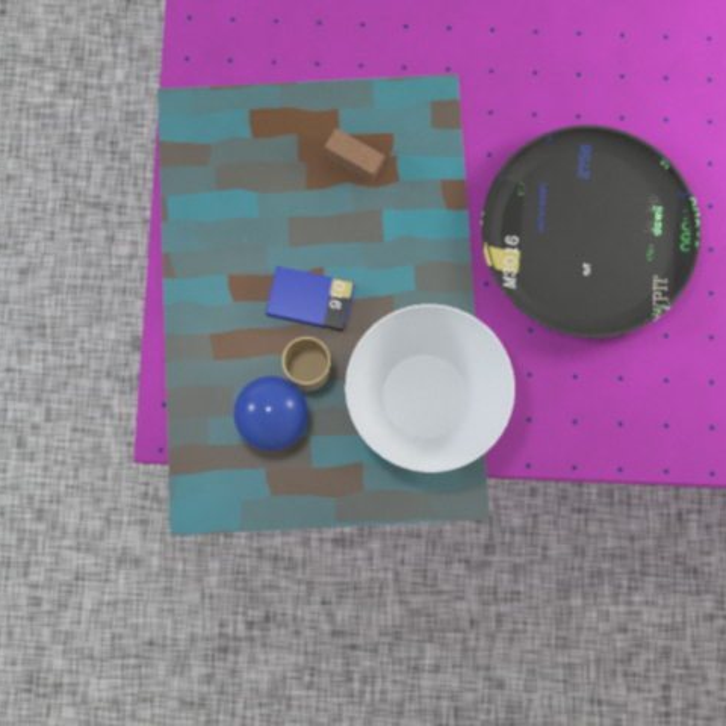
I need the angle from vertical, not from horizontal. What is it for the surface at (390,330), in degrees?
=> 25
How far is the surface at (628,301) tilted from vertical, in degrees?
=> 88
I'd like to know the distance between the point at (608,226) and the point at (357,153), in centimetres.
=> 24.6
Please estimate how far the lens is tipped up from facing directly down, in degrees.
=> 9
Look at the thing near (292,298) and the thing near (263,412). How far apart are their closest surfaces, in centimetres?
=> 6.0
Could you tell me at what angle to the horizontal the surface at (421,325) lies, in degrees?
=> 62
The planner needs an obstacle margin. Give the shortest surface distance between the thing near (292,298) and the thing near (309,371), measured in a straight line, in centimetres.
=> 2.0
